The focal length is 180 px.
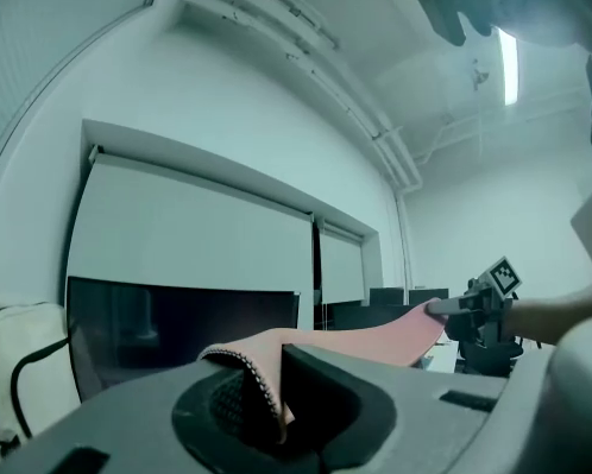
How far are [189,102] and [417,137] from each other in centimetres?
340.7

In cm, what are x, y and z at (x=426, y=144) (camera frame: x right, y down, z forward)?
(233.7, -168.7, 274.9)

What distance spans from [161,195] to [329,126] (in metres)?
1.657

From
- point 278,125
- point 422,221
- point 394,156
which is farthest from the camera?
point 422,221

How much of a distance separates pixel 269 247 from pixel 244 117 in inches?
29.88

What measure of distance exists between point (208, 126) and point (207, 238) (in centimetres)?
53.1

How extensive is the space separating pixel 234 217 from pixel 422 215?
2.998m

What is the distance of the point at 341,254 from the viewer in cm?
159.2

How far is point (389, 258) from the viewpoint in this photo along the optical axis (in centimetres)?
196.2

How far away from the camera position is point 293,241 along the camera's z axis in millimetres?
1135

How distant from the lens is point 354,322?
2.110 ft

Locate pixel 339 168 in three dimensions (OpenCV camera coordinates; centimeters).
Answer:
(38.3, -60.5, 153.8)

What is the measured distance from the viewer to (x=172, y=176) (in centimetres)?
69.7

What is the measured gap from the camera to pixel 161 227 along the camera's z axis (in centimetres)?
62.2

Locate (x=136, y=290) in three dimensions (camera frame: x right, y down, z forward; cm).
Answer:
(-33.4, 10.6, 27.9)

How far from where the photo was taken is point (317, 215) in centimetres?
137.7

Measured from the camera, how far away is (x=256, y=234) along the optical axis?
3.118ft

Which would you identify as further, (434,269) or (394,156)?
(434,269)

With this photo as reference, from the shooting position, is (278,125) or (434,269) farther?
(434,269)

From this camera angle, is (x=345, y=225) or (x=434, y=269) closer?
(x=345, y=225)

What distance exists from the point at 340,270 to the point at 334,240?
0.864 feet

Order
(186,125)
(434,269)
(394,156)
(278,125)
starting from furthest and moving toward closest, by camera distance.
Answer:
1. (434,269)
2. (394,156)
3. (278,125)
4. (186,125)

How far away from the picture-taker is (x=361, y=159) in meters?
2.056
